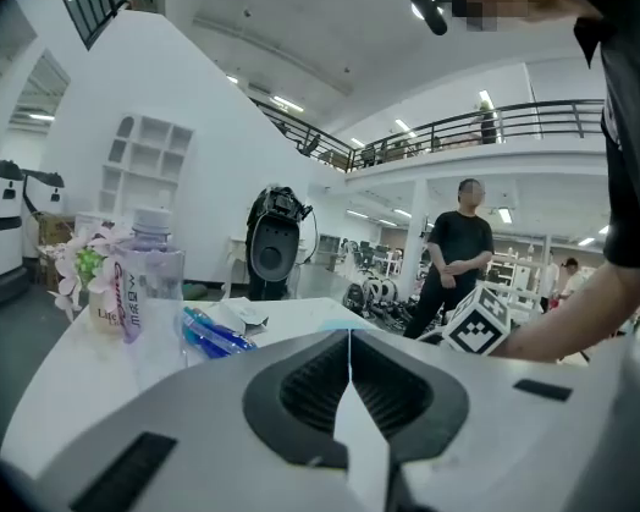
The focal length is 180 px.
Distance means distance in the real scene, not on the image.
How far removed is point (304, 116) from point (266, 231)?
7.398 meters

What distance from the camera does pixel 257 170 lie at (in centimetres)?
240.3

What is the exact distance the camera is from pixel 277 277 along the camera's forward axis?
1.350 meters

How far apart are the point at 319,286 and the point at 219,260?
191.2 centimetres

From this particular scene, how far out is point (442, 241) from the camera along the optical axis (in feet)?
4.707

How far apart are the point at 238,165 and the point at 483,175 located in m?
3.596

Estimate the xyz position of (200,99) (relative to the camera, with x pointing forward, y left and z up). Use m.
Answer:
(1.744, 1.638, 1.950)

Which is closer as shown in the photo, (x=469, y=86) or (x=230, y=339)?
(x=230, y=339)

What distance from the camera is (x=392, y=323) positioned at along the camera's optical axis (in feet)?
7.281

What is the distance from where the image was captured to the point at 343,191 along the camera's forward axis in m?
4.915

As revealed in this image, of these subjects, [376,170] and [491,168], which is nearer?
[491,168]

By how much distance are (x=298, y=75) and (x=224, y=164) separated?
16.811 ft

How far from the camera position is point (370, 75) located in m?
3.871

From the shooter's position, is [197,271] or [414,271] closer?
[197,271]

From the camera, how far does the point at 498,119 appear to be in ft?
5.437

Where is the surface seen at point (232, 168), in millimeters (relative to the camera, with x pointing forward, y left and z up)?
(2224, 1192, 1136)

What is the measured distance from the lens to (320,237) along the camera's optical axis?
20.143ft
